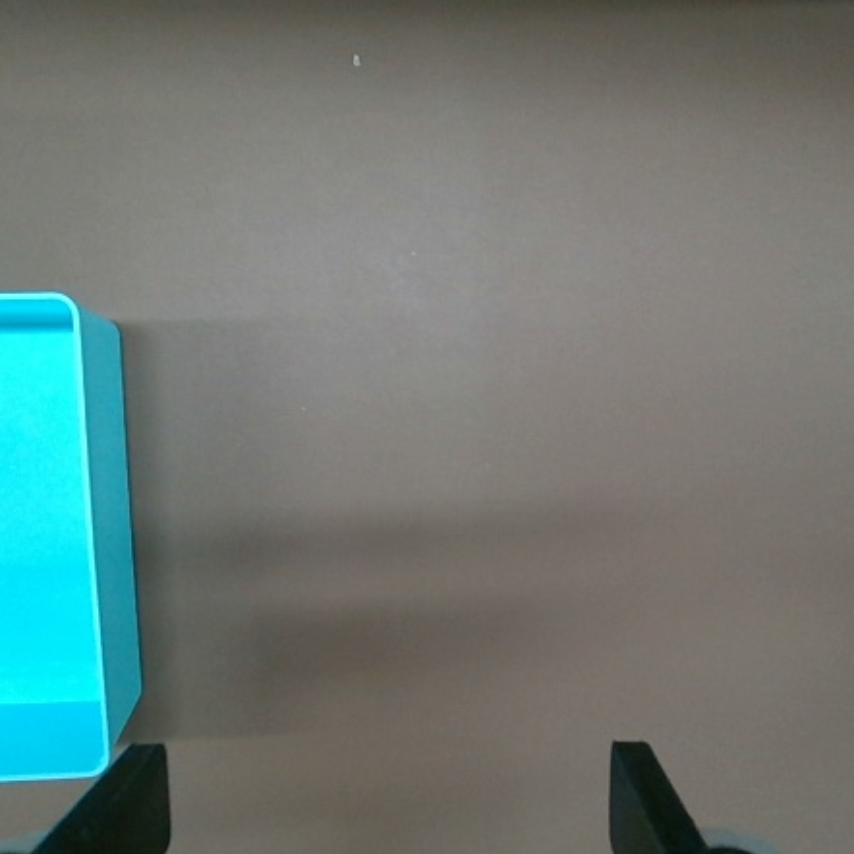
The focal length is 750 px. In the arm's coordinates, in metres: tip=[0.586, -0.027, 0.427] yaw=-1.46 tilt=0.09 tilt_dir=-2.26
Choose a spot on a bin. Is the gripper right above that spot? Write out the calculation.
Bin: pixel (105, 503)
Where the gripper would land: (390, 466)
Offset right in the image: about -0.196 m
Offset up in the image: about -0.009 m
Image right, in the arm's axes = (cos(yaw), sin(yaw)) = (cos(-1.46), sin(-1.46)) = (0.111, -0.994)
Image up, in the arm's axes = (-sin(yaw), cos(yaw)) = (0.994, 0.111)
Move = offset right * image right + offset up * image up = -0.196 * (0.111, -0.994) + (-0.009) * (0.994, 0.111) = (-0.031, 0.194) m
Target = tip + move = (0.586, -0.027) + (-0.031, 0.194) = (0.555, 0.167) m
Distance to move = sqrt((-0.031)^2 + 0.194^2) = 0.196 m
Lined up (within 0.02 m)? 0.196 >= 0.02, so no
